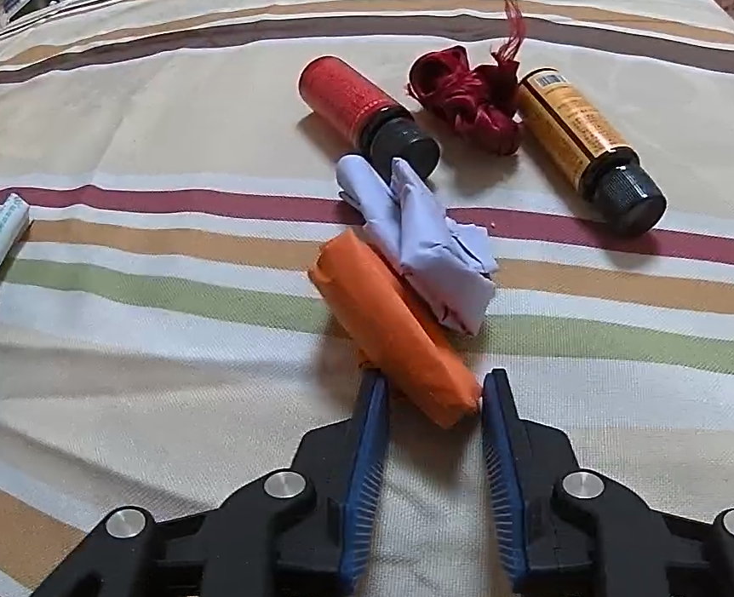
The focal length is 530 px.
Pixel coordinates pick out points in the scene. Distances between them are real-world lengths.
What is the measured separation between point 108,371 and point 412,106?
0.152 meters

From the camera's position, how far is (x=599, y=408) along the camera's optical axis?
12.0 cm

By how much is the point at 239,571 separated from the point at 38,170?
0.242m

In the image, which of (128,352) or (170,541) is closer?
(170,541)

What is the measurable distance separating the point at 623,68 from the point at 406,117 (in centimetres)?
12.3

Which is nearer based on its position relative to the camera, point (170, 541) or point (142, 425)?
point (170, 541)

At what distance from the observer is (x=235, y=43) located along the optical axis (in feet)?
0.888

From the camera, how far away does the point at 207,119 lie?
22.2 centimetres

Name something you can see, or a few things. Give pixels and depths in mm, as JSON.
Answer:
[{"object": "orange wrapper", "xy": [402, 323], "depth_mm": 114}, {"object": "red bottle", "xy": [364, 108], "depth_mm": 172}, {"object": "crumpled lilac paper", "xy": [421, 238], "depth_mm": 117}, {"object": "amber bottle", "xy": [584, 141], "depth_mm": 150}]

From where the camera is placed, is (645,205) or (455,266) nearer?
(455,266)

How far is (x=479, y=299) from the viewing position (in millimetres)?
122

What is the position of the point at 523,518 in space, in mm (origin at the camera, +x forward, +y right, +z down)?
(75, 24, 35)

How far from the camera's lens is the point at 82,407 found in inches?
5.54

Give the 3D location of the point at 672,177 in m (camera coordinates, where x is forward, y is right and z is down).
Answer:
(0.164, 0.110, -0.043)

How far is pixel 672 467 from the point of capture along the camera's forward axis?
0.353 ft

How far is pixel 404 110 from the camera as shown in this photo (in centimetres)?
17.1

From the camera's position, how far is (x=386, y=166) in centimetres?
16.6

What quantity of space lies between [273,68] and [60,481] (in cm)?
20.7
